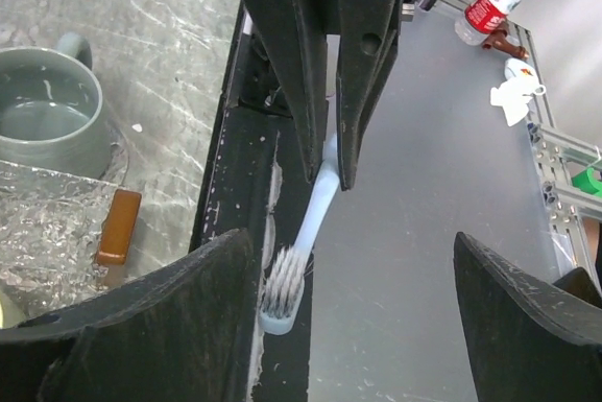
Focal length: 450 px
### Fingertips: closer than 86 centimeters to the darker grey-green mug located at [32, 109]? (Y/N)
Y

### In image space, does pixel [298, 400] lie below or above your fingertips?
In the photo, pixel [298, 400] is below the fingertips.

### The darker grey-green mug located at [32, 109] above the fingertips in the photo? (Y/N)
Y.

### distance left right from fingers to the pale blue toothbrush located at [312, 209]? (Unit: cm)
Looks like 1.7 centimeters left.

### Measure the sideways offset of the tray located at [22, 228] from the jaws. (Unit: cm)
28.1 centimeters left, more or less.

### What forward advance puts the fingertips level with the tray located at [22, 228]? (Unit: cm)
Approx. 12.3 centimeters.

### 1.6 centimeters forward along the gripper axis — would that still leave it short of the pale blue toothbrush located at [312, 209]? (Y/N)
Y

